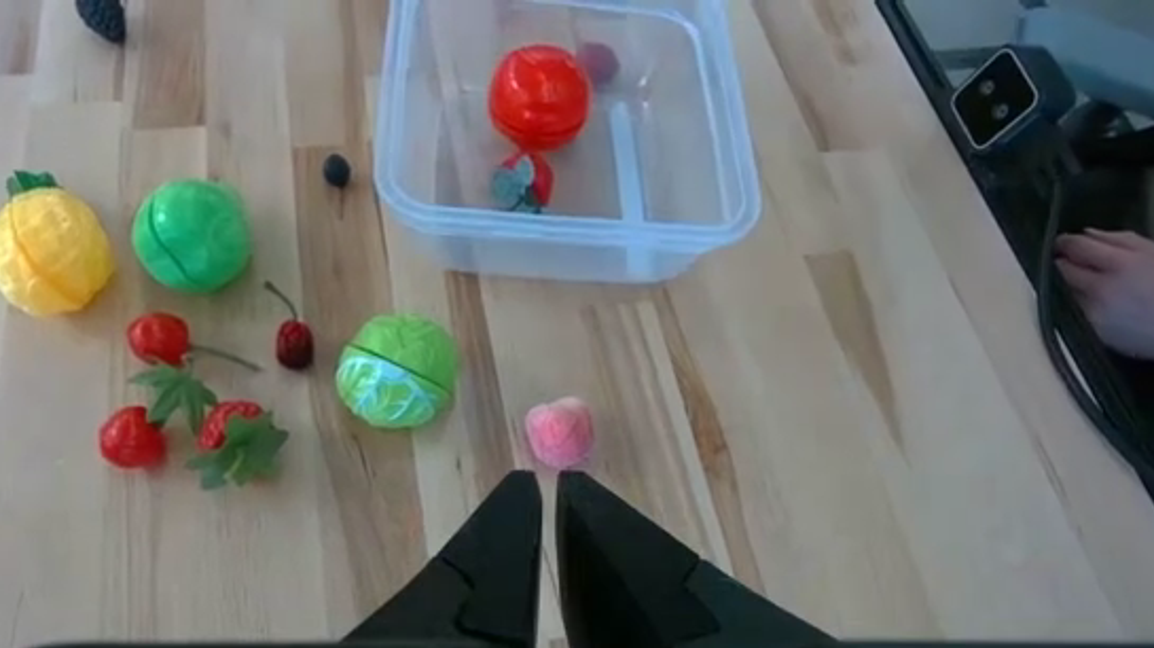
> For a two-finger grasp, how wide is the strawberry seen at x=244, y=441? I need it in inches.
approximately 1.3 in
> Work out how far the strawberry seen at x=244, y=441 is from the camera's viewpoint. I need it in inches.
approximately 11.2 in
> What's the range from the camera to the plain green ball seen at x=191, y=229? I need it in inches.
approximately 11.8 in
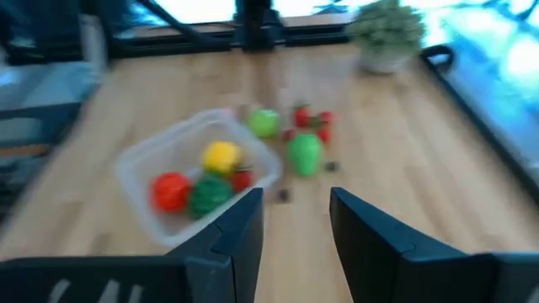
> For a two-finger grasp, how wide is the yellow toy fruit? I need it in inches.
approximately 2.0 in
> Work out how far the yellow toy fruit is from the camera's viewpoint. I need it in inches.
approximately 15.5 in
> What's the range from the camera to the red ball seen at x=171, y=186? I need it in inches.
approximately 13.9 in
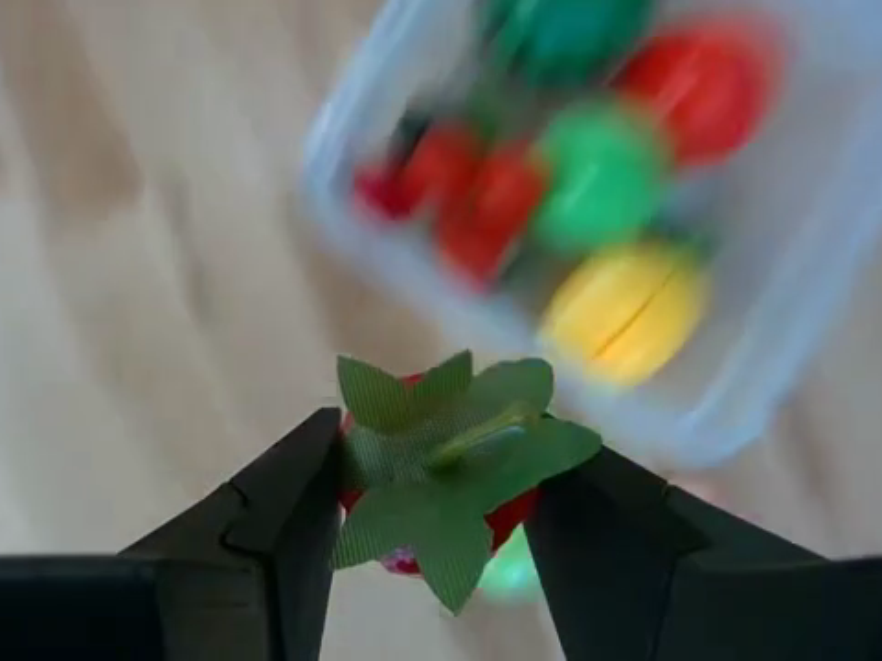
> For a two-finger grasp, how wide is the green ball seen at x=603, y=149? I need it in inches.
approximately 1.6 in
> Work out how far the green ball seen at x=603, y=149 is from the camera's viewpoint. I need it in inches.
approximately 7.9 in
